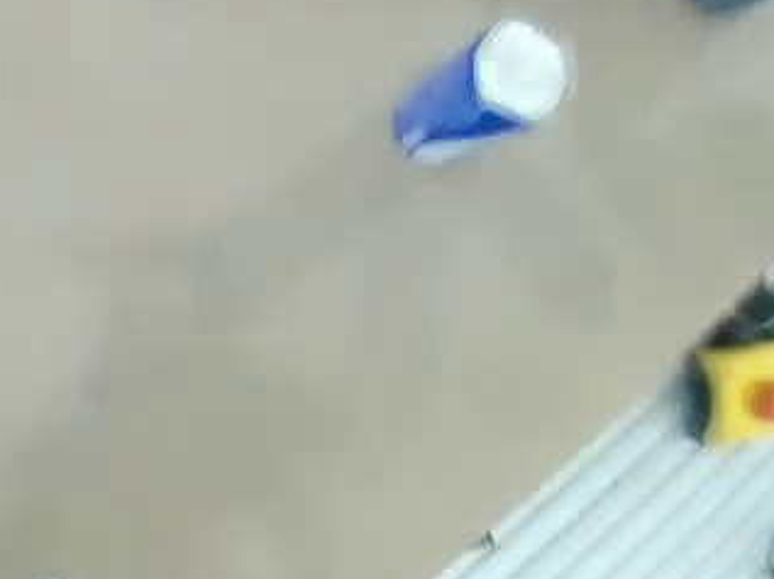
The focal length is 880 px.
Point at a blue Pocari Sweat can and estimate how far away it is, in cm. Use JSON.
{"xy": [509, 79], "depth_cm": 38.2}
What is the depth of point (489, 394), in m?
0.526
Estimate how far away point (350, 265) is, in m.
0.499
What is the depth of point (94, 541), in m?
0.484
